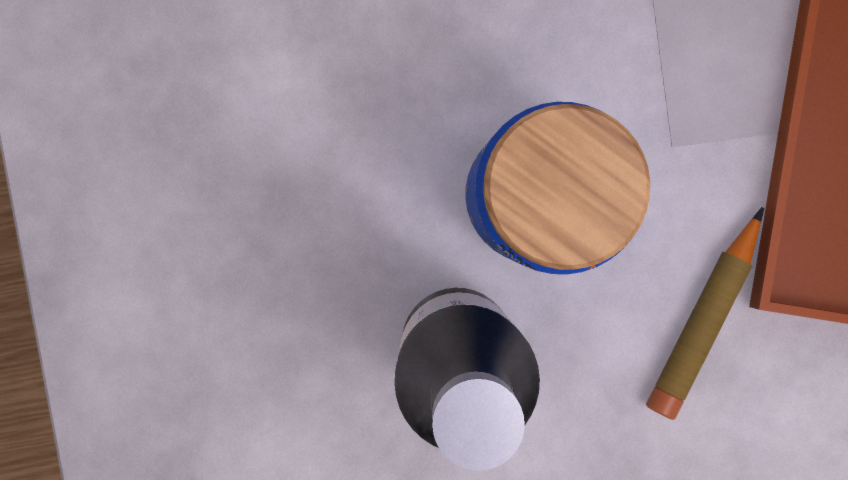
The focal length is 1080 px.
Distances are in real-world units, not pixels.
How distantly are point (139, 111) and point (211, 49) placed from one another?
5.1 cm

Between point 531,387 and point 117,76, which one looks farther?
point 117,76

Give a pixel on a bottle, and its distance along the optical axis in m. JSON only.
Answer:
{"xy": [466, 378], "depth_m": 0.355}

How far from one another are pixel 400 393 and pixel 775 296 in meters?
0.244

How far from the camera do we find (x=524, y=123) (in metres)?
0.439

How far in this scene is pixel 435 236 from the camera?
1.906 feet

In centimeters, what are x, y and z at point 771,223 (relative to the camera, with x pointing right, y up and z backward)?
(18.2, 0.9, -56.5)

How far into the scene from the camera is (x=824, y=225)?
57.6 centimetres

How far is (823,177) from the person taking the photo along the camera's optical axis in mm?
576

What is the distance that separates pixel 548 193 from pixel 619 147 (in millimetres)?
34

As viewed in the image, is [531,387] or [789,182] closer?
[531,387]

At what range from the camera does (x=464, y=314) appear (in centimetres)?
43.9

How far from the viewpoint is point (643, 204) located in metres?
0.440

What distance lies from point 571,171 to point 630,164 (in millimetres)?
24

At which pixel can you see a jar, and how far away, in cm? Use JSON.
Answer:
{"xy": [559, 188], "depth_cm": 43.9}

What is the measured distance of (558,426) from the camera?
0.583m

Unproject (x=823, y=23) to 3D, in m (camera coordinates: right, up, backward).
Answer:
(0.213, 0.115, -0.574)

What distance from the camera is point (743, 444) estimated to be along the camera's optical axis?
583mm
